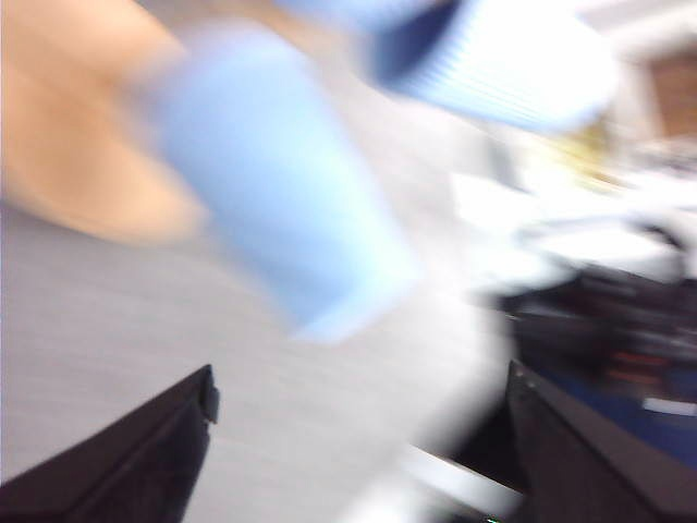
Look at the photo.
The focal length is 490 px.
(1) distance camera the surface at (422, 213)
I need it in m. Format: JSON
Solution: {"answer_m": 0.643}
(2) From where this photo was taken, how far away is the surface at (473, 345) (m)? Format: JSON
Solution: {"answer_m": 0.718}
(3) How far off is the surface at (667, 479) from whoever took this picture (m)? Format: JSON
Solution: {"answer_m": 0.077}
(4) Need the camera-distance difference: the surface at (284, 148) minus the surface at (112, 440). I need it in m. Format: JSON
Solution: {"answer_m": 0.088}
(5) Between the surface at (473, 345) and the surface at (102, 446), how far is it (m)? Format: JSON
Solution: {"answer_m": 0.670}
